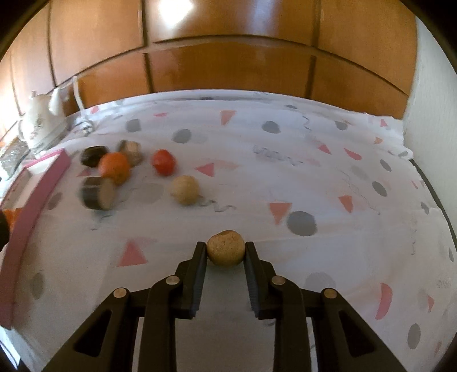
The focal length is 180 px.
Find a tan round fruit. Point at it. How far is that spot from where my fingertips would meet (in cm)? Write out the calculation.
Where the fingertips would meet: pixel (225, 248), depth ~ 12.9 cm
Tan round fruit: pixel (226, 248), depth ~ 10.7 cm
Forward = object depth - fingertip depth = 10.7 - 12.9 = -2.2 cm
Right of the fingertips ~ 0.0 cm
Down from the fingertips ~ -0.6 cm
Distance = sqrt(forward**2 + right**2 + down**2) = sqrt((-2.2)**2 + 0.0**2 + (-0.6)**2) = 2.3 cm
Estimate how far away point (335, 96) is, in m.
0.324
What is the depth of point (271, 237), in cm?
14.0
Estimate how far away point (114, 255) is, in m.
0.124
